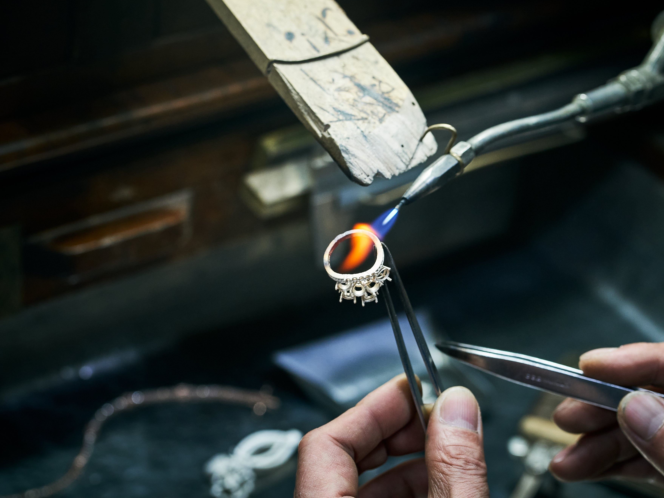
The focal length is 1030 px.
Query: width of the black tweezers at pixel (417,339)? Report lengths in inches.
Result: ~0.4 in
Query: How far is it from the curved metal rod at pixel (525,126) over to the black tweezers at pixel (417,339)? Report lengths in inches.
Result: ~3.5 in
